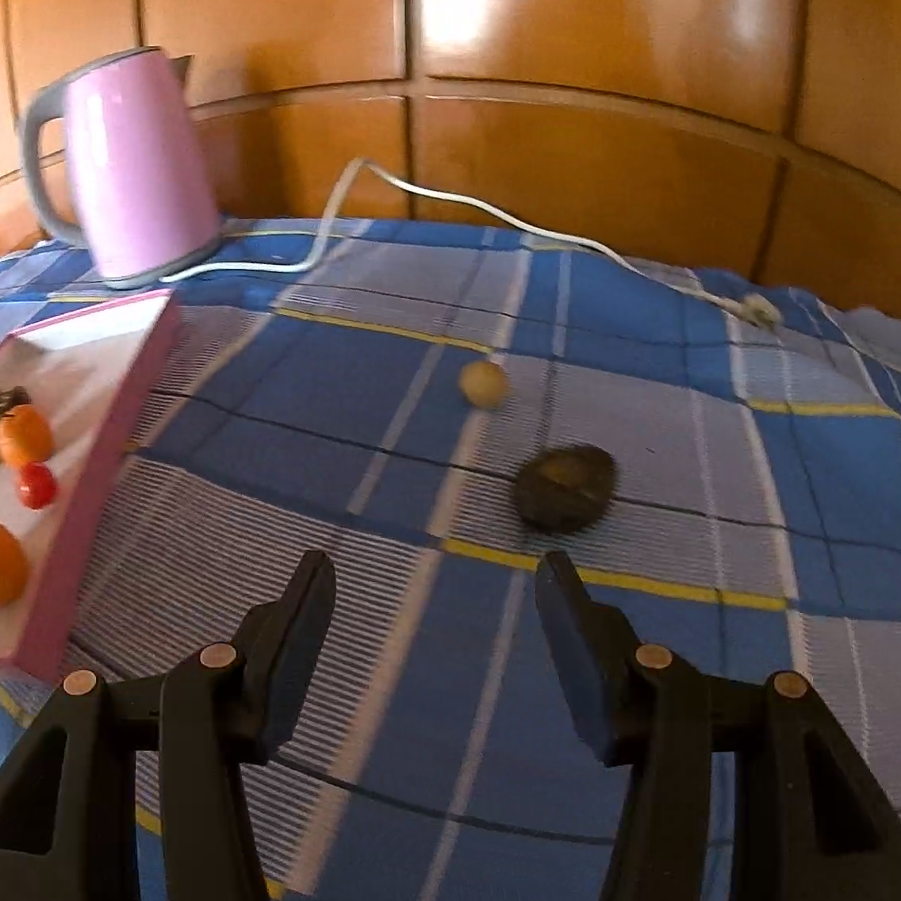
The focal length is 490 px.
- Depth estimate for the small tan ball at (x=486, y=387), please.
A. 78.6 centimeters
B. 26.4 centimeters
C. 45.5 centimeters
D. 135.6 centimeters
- B.
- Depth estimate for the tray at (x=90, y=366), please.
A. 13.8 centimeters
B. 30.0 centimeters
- B.
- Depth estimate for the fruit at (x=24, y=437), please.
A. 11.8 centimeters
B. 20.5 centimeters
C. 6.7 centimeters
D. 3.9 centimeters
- B.
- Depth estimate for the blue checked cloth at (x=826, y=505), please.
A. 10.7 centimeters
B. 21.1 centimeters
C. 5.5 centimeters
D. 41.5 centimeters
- B.
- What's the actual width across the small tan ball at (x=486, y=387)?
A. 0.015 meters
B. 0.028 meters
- B.
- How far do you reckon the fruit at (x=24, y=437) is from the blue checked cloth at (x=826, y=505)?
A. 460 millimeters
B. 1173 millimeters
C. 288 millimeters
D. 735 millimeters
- A.
